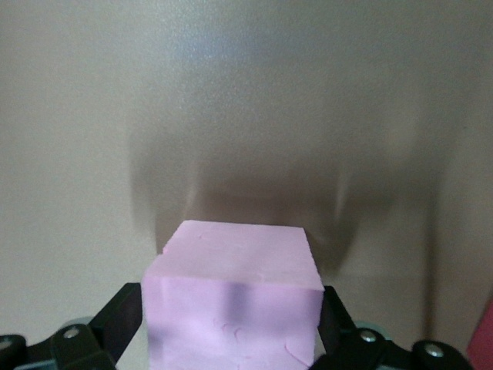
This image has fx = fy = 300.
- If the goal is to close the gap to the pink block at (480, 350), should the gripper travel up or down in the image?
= down
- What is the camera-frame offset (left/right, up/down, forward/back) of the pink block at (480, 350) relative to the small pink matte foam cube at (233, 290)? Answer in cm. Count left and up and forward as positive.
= -12.6, -4.7, +4.7
